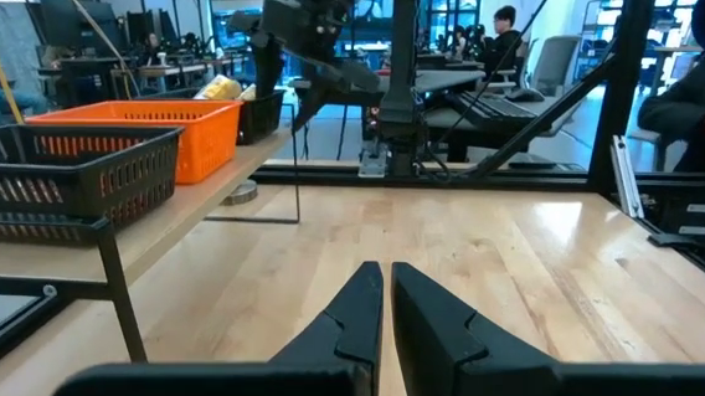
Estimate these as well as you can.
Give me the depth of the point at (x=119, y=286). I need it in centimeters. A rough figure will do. 21 centimeters
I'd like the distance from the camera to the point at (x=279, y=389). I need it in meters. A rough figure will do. 0.03 meters
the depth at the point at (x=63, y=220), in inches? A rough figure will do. 9 inches
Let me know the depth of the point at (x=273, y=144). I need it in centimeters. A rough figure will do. 49 centimeters
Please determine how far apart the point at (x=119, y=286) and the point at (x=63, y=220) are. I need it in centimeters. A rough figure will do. 7 centimeters
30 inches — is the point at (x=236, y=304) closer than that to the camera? yes
